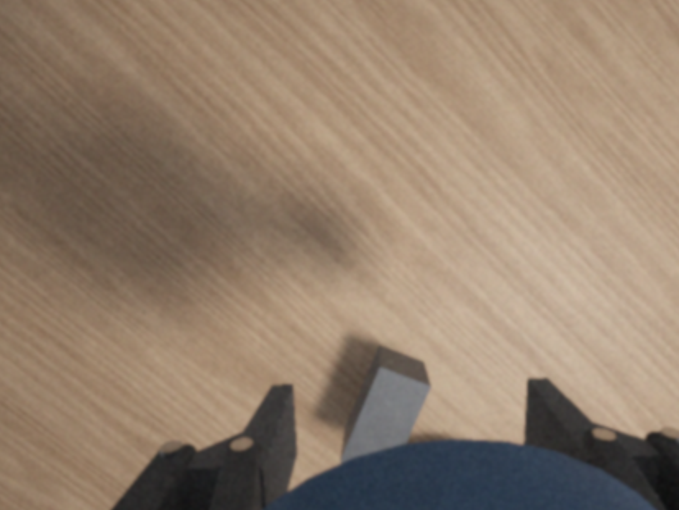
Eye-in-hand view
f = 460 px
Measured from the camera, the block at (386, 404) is 219 mm away.
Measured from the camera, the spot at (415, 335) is 248 mm away.
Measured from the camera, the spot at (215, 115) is 242 mm away.
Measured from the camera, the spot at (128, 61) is 242 mm away.
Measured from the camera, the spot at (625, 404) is 244 mm away.
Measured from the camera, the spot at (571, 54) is 224 mm away.
